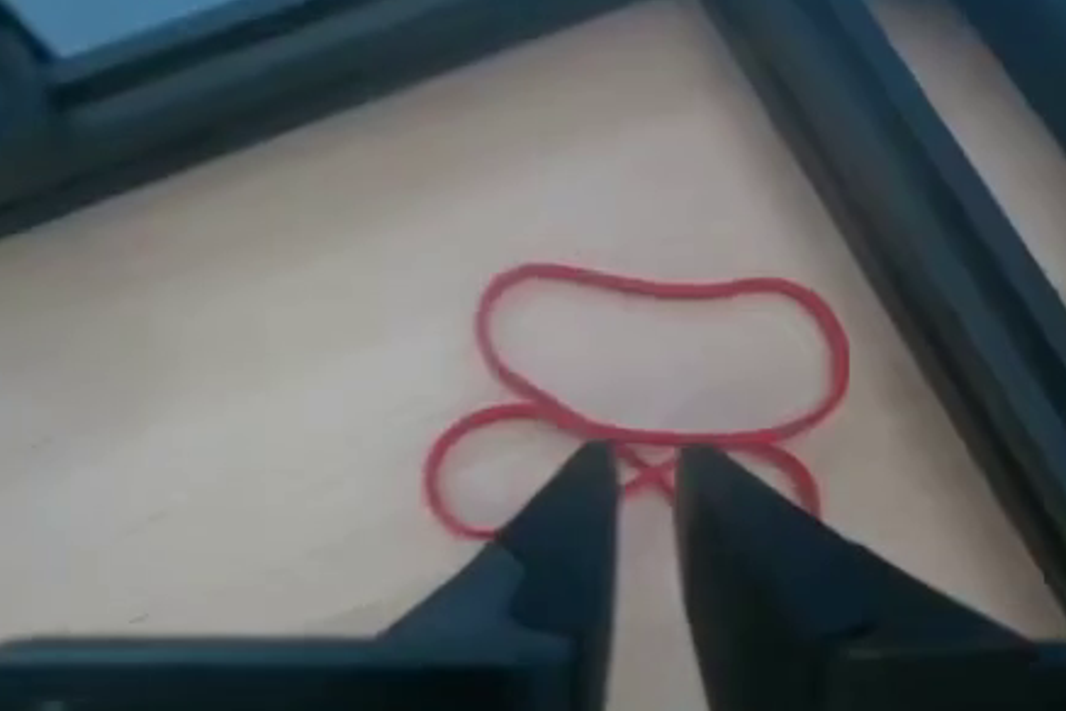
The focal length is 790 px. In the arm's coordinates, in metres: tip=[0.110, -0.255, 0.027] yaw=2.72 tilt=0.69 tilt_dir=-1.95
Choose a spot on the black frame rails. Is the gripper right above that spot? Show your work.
Black frame rails: at (943, 213)
Spot straight below the gripper: (642, 527)
Gap right in the image ≈ 0.055 m
Gap up in the image ≈ 0.053 m
Image right, in the arm's axes = (cos(yaw), sin(yaw)) = (cos(2.72), sin(2.72)) = (-0.912, 0.409)
Image up, in the arm's axes = (-sin(yaw), cos(yaw)) = (-0.409, -0.912)
Move = gap right × image right + gap up × image up = 0.055 × (-0.912, 0.409) + 0.053 × (-0.409, -0.912) = (-0.072, -0.026) m
Goal = tip + move = (0.110, -0.255) + (-0.072, -0.026) = (0.038, -0.281) m
Length of the move = √((-0.072)² + (-0.026)²) = 0.077 m
Lined up (within 0.02 m)? 0.077 ≥ 0.02, so no
